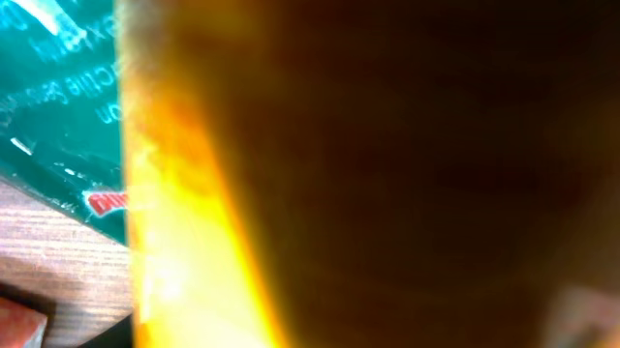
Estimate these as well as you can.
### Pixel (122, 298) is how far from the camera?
In camera coordinates, pixel (122, 298) has a depth of 11.1 centimeters.

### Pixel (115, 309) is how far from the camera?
In camera coordinates, pixel (115, 309) has a depth of 11.5 centimeters.

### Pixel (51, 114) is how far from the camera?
In camera coordinates, pixel (51, 114) has a depth of 6.5 centimeters.

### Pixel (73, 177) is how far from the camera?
In camera coordinates, pixel (73, 177) has a depth of 7.1 centimeters.

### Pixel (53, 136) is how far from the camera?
In camera coordinates, pixel (53, 136) has a depth of 6.8 centimeters.

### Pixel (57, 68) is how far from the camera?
In camera coordinates, pixel (57, 68) has a depth of 6.1 centimeters.

